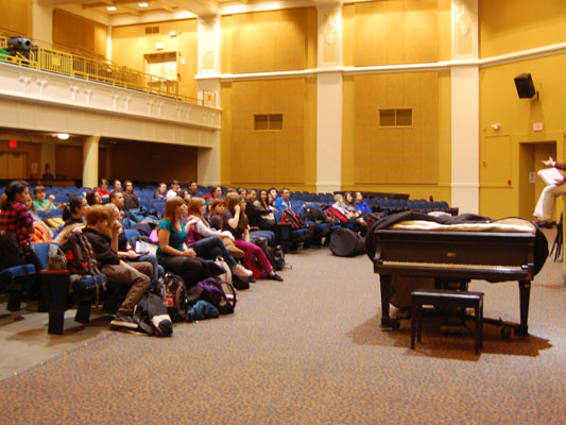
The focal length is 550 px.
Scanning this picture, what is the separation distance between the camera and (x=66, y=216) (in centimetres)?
551

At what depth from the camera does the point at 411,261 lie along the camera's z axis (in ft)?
14.6

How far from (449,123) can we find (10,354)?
15.1 metres

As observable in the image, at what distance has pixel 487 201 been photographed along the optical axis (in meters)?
16.2

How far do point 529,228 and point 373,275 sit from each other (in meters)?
3.42

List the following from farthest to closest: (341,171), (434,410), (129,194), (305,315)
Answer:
1. (341,171)
2. (129,194)
3. (305,315)
4. (434,410)

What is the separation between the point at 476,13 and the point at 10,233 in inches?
593

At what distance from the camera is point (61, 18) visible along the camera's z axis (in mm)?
19301

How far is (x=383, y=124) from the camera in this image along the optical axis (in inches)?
697

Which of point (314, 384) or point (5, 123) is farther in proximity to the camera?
point (5, 123)

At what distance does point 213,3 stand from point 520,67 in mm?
10084

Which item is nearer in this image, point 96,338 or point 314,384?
point 314,384

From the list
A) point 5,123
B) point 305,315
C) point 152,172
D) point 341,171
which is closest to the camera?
point 305,315

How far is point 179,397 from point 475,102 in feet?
50.1

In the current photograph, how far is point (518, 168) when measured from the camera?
1538 centimetres

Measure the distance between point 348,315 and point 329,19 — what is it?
47.1 feet

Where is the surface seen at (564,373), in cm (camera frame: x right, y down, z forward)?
(186, 106, 361)

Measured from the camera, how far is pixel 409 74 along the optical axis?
1721cm

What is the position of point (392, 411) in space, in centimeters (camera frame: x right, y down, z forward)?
(60, 108, 299)

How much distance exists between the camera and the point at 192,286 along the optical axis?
17.9 feet

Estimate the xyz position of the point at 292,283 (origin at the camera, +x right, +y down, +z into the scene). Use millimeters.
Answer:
(122, 896, 6987)

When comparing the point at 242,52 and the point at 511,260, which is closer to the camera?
the point at 511,260

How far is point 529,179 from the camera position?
15639 mm
